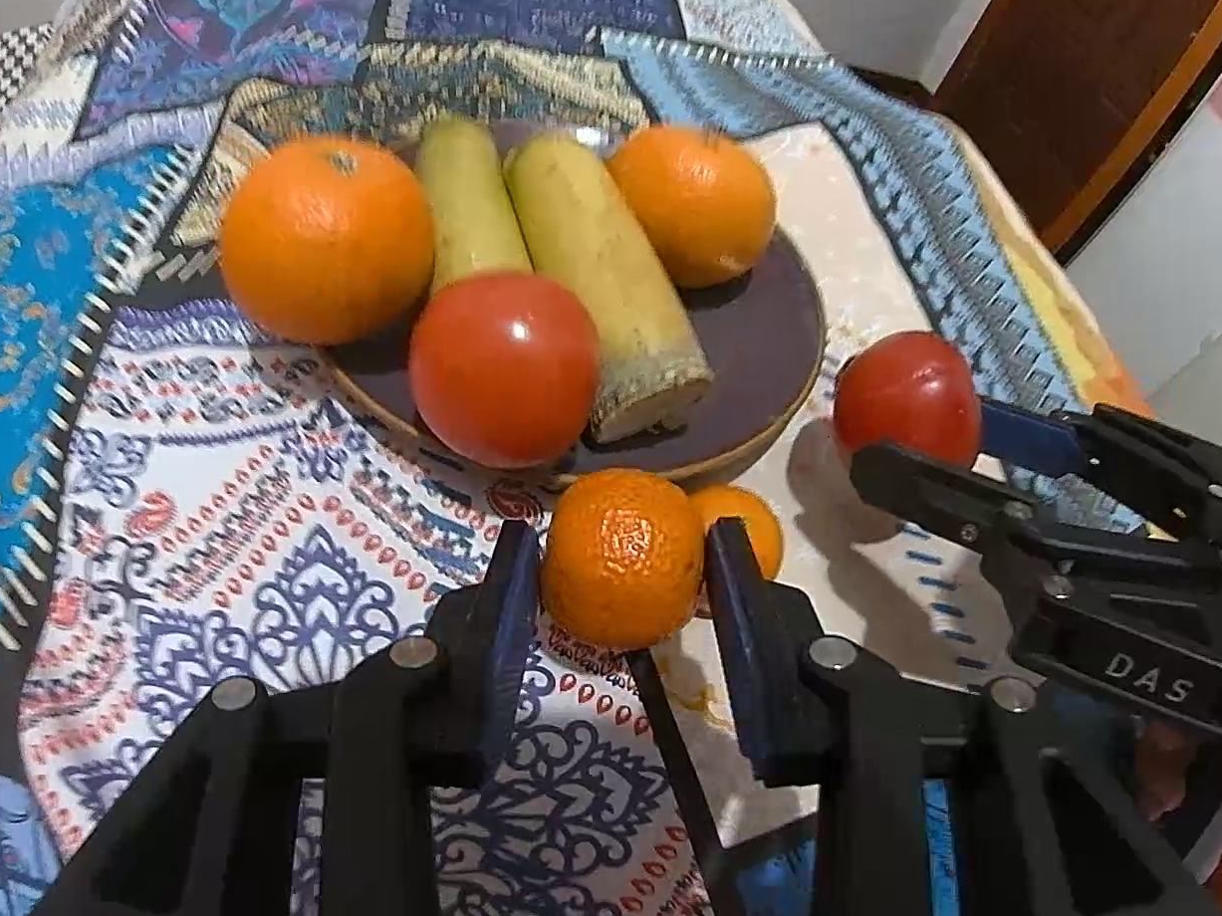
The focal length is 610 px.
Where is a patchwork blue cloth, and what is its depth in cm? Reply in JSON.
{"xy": [157, 557], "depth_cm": 12.5}
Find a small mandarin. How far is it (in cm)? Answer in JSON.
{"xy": [620, 559], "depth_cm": 10.9}
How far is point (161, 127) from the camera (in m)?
0.236
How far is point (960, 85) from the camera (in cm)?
182.0
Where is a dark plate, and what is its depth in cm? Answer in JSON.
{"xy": [765, 347], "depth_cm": 22.0}
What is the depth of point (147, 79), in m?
0.258
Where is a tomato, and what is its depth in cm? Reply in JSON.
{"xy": [506, 367], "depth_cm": 12.9}
